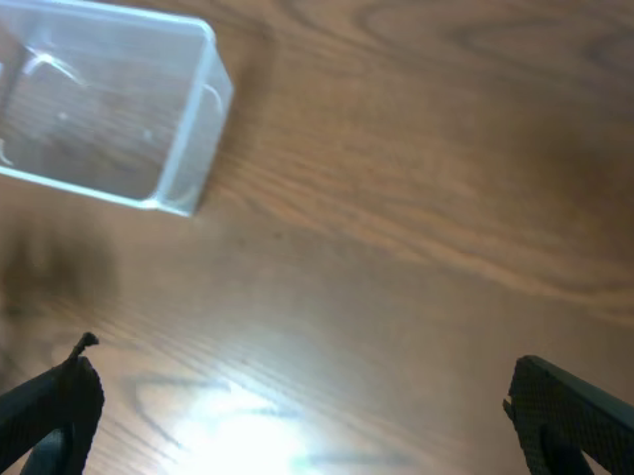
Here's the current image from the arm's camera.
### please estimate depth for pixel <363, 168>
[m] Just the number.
0.450

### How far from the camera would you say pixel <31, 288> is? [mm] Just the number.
477

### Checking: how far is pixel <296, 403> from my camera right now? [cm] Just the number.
42.0

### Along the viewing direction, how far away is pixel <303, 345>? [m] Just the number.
0.428

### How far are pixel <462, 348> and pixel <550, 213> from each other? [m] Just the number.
0.156

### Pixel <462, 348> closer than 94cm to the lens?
Yes

